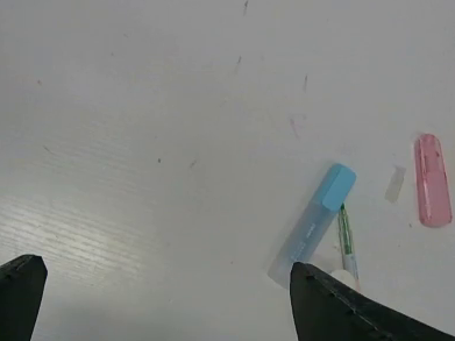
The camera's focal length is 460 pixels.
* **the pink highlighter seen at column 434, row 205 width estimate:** 1 inch.
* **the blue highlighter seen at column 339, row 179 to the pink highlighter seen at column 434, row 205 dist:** 4 inches.
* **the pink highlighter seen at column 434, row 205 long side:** 3 inches.
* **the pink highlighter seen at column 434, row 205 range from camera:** 16 inches.
